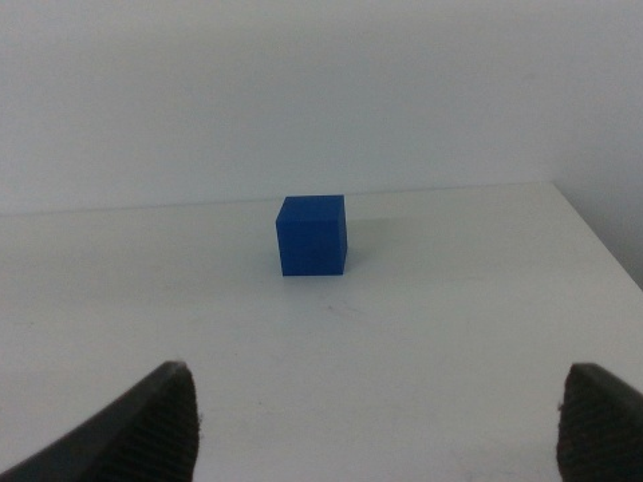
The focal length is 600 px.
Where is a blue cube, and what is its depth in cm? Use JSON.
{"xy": [311, 218], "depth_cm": 47.1}
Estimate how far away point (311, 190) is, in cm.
66.0
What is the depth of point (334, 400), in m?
0.357
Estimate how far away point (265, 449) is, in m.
0.326
